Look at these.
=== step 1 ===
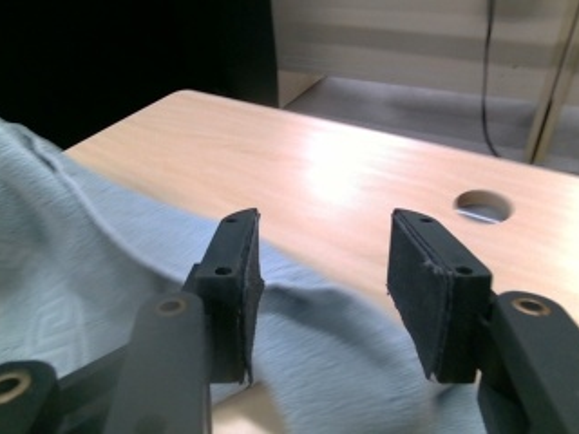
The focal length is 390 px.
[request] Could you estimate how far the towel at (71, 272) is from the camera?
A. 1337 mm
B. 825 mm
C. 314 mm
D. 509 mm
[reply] C. 314 mm
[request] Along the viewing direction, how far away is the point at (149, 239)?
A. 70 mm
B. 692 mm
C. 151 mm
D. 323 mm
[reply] D. 323 mm
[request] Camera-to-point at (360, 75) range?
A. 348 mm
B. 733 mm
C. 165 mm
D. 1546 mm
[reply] D. 1546 mm
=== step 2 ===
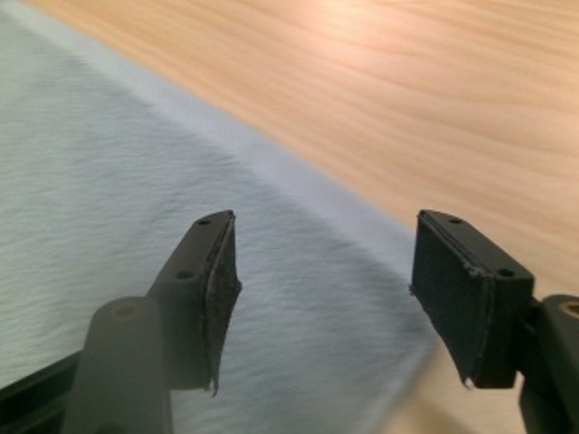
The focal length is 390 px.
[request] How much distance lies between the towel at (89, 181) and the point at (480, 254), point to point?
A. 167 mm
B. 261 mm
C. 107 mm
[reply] A. 167 mm
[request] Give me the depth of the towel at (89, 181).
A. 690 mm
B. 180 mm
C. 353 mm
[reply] B. 180 mm
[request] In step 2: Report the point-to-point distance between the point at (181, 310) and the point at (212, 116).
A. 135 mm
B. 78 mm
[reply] A. 135 mm
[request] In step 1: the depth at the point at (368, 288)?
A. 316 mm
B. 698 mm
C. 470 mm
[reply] A. 316 mm
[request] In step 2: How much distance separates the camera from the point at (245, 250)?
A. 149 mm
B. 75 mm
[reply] A. 149 mm
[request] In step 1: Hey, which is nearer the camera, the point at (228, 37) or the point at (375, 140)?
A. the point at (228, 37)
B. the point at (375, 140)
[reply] B. the point at (375, 140)
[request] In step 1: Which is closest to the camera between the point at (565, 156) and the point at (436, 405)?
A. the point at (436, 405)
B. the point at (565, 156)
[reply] A. the point at (436, 405)
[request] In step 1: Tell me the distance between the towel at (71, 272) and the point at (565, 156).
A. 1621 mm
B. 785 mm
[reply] A. 1621 mm
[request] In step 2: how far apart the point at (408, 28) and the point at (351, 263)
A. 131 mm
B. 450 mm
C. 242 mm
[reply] A. 131 mm
